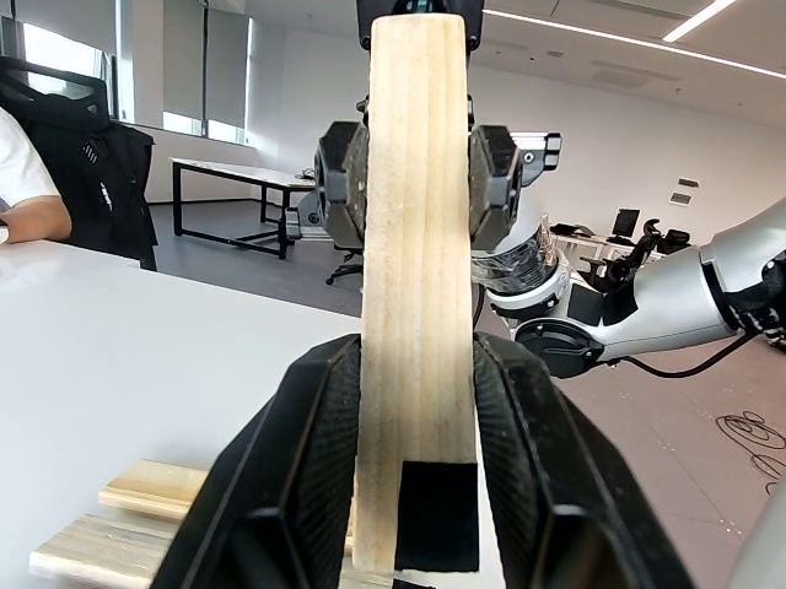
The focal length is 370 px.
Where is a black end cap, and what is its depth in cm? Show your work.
Location: (437, 515)
Edge pixels: (398, 516), (477, 516)
Size in pixels = 477 - 398 = 79 px
True size: about 1.8 cm
Depth = focal length * true size / size in pixels = 370 * 1.8 / 79 = 8.4 cm
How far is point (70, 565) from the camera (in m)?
0.212
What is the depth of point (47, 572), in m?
0.211
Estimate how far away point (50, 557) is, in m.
0.213
